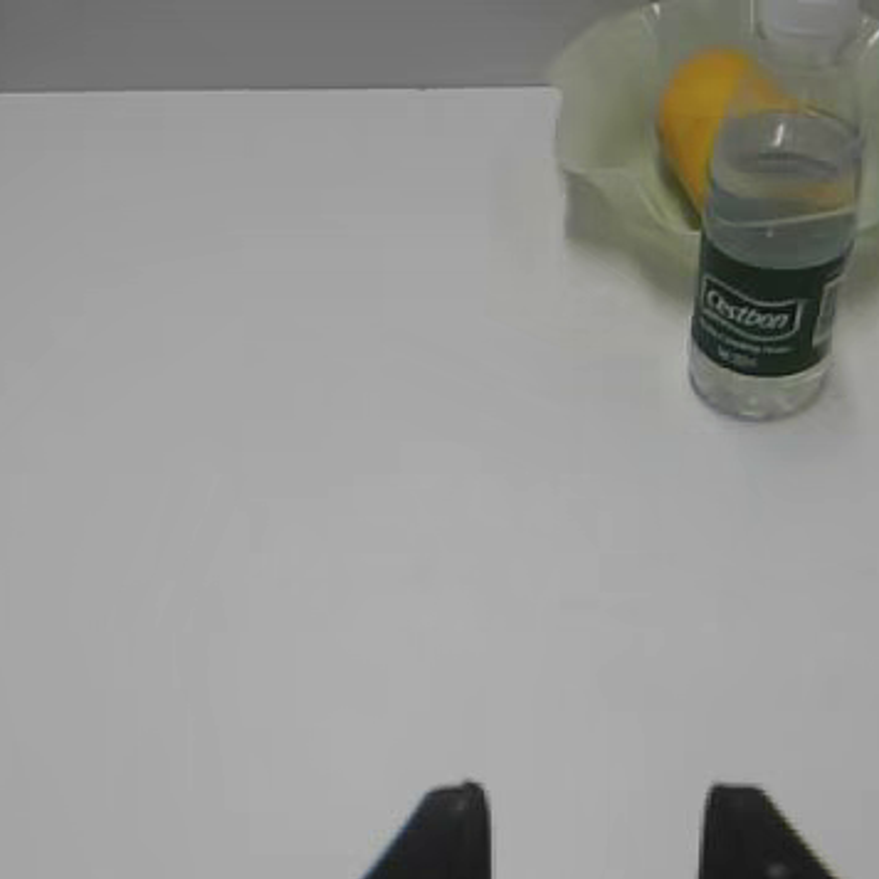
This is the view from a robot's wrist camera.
Which border of the frame, right or left, lies furthest from the bottle at (788, 146)? left
If the robot turns its camera a little to the left, does the bottle at (788, 146) move toward the middle of the view? no
